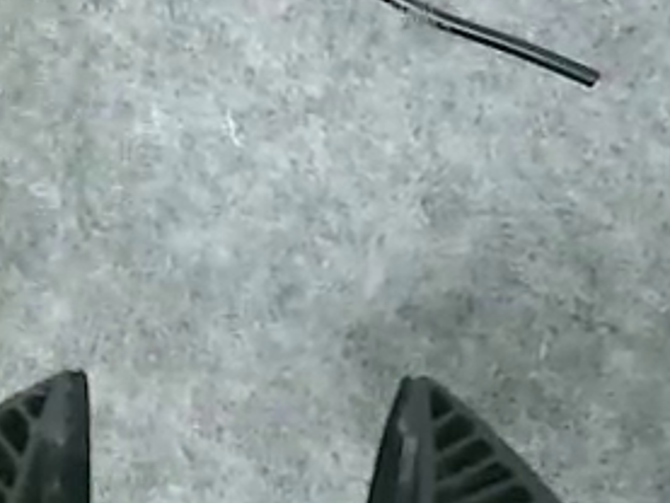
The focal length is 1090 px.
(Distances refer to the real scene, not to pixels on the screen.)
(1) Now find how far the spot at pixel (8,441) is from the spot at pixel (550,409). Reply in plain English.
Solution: The straight-line distance between the spot at pixel (550,409) and the spot at pixel (8,441) is 133 mm.
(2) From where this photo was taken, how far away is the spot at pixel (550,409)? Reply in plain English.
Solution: From the lens, the spot at pixel (550,409) is about 222 mm away.
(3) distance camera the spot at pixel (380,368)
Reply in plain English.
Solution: The estimated depth of the spot at pixel (380,368) from the camera is 218 mm.
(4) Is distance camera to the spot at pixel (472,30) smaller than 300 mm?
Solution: Yes
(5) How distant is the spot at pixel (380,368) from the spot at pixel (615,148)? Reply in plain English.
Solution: The Euclidean distance from the spot at pixel (615,148) to the spot at pixel (380,368) measures 66 mm.
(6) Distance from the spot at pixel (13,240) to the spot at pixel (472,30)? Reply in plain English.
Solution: The spot at pixel (472,30) and the spot at pixel (13,240) sit about 102 mm from each other.
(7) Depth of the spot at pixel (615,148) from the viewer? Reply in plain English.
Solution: The depth of the spot at pixel (615,148) is 230 mm.
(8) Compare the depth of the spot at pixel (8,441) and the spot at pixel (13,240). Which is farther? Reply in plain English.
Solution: Given the spot at pixel (8,441) and the spot at pixel (13,240), the farther one from the lens is the spot at pixel (13,240).
